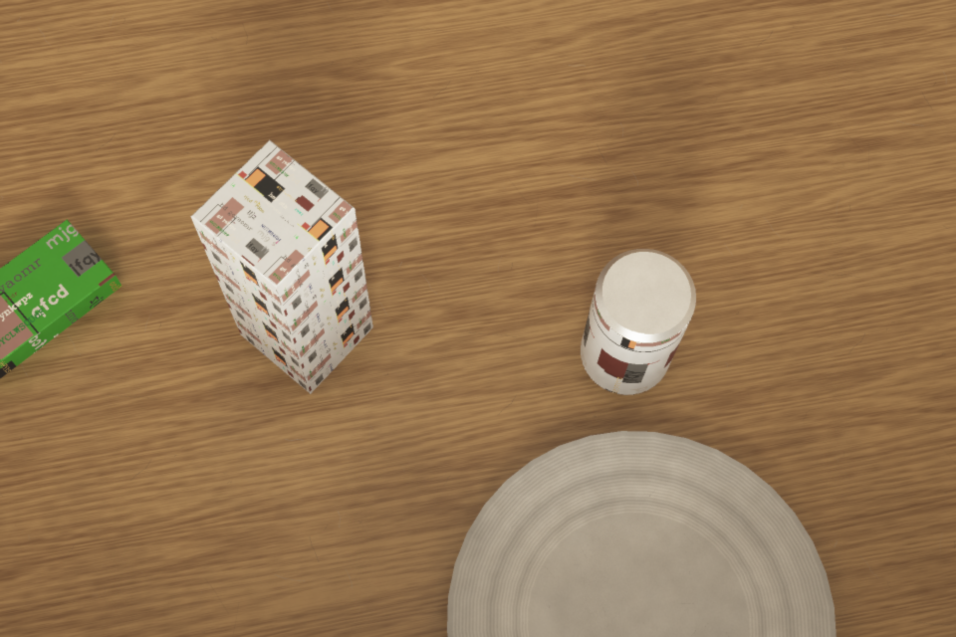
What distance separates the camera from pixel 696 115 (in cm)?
108.8

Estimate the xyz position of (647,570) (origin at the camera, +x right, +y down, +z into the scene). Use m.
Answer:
(0.117, 0.174, 0.959)

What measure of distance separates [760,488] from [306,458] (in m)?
0.32

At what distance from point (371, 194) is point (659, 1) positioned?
287 millimetres

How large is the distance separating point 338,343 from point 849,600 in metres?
0.40

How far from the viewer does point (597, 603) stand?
37.41 inches

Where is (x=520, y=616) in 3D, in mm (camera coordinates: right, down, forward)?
(29, 203, 945)

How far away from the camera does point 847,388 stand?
1.01 m

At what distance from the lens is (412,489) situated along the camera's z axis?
0.98 metres

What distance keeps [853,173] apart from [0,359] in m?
0.65

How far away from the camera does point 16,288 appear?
1.00 metres

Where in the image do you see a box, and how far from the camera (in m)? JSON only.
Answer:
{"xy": [288, 264], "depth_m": 0.813}

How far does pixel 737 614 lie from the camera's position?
94.9cm

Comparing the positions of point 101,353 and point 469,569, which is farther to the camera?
point 101,353

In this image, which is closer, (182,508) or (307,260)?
(307,260)

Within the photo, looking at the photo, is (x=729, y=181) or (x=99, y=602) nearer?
(x=99, y=602)

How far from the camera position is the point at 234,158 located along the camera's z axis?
3.506ft

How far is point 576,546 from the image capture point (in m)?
0.96
